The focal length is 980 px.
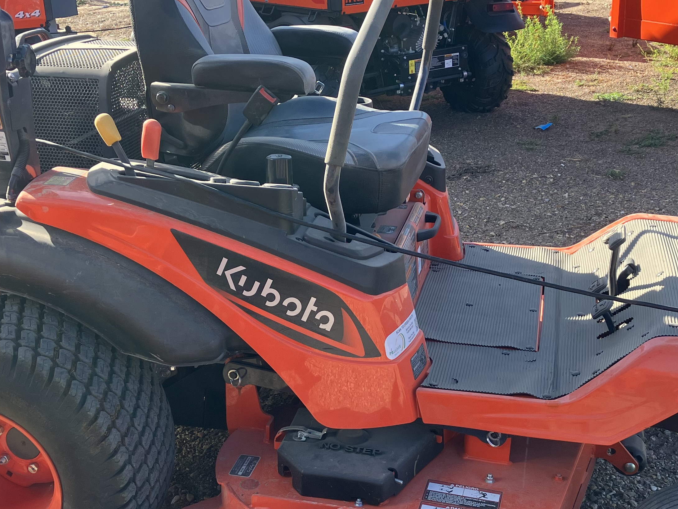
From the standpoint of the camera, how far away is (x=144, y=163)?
102 inches

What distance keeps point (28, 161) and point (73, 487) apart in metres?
0.90

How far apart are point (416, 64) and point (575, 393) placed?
4.63m

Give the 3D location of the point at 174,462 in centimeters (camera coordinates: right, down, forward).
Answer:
(-48, 61, 287)

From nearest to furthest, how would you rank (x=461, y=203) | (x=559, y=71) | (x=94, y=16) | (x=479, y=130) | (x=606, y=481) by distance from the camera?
(x=606, y=481)
(x=461, y=203)
(x=479, y=130)
(x=559, y=71)
(x=94, y=16)

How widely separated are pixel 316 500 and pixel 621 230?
147cm

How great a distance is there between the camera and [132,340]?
8.11 ft

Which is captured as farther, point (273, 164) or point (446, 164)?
point (446, 164)

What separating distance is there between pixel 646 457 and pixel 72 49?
2.31 metres

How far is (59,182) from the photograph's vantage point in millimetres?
2613

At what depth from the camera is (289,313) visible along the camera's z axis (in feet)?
8.00

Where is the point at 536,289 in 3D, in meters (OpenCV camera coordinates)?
(0.66, 0.12, 3.23)

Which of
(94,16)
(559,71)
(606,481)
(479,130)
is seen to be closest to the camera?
(606,481)

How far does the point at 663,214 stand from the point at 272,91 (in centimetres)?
200

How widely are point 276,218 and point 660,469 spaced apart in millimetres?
1632

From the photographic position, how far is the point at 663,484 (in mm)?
3125

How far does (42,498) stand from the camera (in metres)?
2.77

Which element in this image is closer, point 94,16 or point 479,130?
point 479,130

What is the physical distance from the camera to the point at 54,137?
311 cm

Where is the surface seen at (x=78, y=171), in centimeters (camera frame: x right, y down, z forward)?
(-72, -23, 270)

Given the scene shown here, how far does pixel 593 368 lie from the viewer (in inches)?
101

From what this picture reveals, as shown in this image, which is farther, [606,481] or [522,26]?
[522,26]

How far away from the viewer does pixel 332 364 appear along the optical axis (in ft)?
8.01
